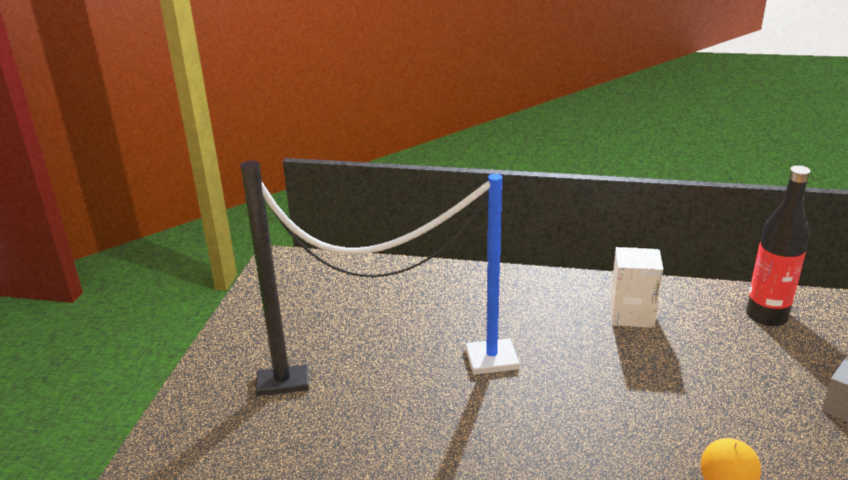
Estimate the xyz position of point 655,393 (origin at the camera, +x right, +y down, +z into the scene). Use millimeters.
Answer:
(385, 255, 1349)

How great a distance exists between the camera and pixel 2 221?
2991 mm

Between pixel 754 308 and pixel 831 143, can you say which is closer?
pixel 754 308

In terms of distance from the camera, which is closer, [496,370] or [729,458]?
[729,458]

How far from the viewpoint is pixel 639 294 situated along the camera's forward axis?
4.820ft

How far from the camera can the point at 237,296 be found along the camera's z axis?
1.629m

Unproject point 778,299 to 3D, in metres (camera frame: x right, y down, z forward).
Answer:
(0.640, 0.107, 1.466)

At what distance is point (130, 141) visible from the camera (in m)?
3.357

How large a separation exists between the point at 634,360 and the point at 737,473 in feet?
1.086

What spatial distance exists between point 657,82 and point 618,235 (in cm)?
346.6

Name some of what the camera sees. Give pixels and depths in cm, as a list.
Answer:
- bottle (780,255): 142.3 cm

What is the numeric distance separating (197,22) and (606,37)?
2.594 meters

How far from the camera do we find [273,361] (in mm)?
1358

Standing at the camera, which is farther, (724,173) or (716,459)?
(724,173)

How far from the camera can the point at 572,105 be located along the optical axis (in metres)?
4.751

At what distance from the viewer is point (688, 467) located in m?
1.208

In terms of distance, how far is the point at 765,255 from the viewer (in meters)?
1.445

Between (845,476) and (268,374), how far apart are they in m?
0.914
